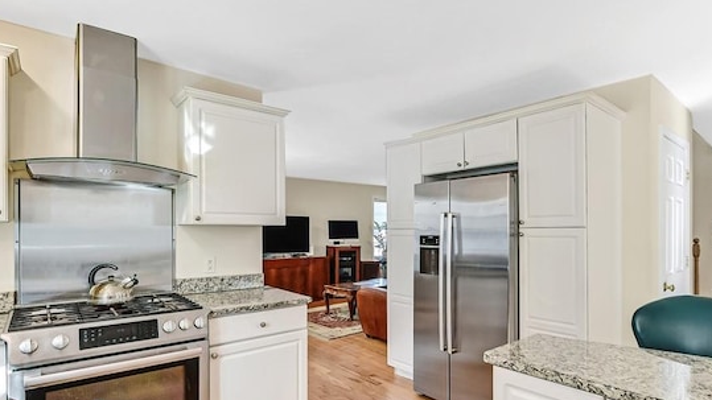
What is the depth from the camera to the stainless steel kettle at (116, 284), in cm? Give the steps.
Edges: (88, 283), (138, 283)
Actual size across the line of sight ≈ 27.5 cm
Apparent size = 138 − 88 = 50 px
Focal length ≈ 410 px
Distance = focal length × actual size / apparent size = 410 × 27.5 / 50 = 225.5 cm
